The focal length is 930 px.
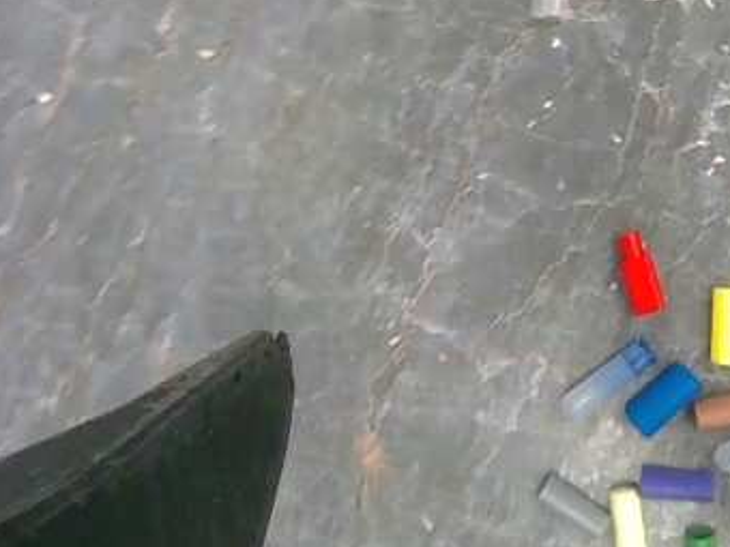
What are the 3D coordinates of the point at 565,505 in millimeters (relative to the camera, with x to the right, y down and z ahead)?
(82, 95, 376)

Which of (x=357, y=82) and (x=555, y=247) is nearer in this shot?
(x=555, y=247)

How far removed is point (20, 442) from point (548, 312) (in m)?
0.248

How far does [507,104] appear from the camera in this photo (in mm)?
387

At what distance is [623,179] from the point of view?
372mm

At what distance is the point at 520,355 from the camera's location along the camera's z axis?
38.9 cm

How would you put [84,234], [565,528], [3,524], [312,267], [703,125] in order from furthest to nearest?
[84,234]
[312,267]
[565,528]
[703,125]
[3,524]

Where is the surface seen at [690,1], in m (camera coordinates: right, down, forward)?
(0.132, -0.112, 0.358)

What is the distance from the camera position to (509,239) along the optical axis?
0.389 metres

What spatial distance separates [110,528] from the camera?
3.89 inches

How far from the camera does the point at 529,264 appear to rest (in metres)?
0.386

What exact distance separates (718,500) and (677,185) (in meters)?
0.131

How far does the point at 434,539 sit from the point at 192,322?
0.468ft

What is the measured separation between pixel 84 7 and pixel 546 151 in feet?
0.722

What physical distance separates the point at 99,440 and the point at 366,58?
0.320 meters

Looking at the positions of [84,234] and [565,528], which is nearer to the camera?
[565,528]

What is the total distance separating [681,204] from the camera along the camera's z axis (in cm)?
36.5

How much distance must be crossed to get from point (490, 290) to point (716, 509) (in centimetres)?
13.0

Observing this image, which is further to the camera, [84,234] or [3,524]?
[84,234]

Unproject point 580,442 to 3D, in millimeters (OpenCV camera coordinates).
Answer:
(90, 71, 382)

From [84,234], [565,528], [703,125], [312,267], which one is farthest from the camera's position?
[84,234]

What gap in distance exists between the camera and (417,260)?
0.402 m

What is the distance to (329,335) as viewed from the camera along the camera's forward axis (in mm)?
416
